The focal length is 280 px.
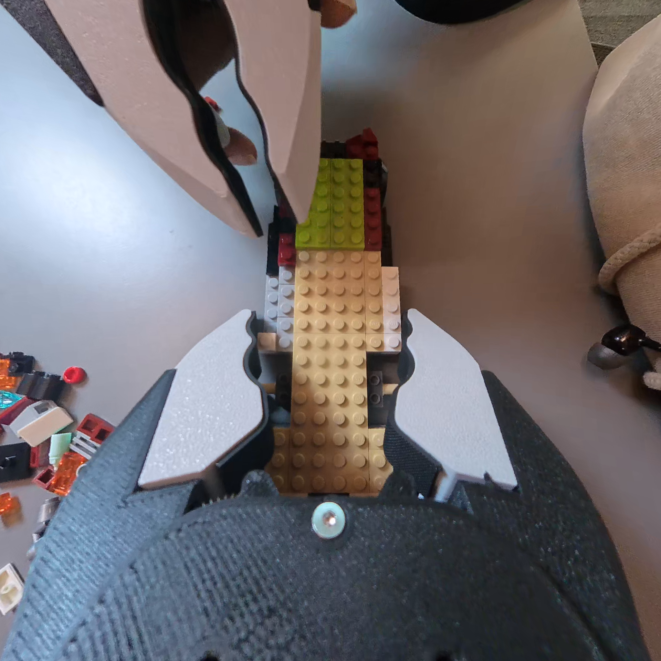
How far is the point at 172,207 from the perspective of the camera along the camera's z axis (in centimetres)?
15.9

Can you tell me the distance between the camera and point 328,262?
132 mm

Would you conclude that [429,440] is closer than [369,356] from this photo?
Yes

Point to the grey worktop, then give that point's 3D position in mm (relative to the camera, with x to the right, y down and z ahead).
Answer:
(107, 286), at (-119, -24, 148)

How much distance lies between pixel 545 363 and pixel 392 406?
112 mm

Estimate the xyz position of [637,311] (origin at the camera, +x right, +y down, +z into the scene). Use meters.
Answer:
(0.137, -0.009, 0.124)

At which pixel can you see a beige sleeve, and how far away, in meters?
(629,179), 0.134 meters

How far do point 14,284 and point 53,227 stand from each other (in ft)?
0.121

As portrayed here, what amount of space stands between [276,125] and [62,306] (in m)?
0.147

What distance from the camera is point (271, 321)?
0.135 m

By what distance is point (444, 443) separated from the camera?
0.068 meters

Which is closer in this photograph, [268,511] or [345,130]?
[268,511]

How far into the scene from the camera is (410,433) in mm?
70

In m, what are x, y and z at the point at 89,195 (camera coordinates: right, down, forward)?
(-0.139, -0.078, 0.160)

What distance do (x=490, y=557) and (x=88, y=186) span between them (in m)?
0.236

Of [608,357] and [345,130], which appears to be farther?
[345,130]

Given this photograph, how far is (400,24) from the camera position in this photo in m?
0.189

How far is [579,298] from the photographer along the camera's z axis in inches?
5.82

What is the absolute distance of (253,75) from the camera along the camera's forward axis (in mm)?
79

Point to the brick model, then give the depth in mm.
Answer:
(332, 357), 123 mm
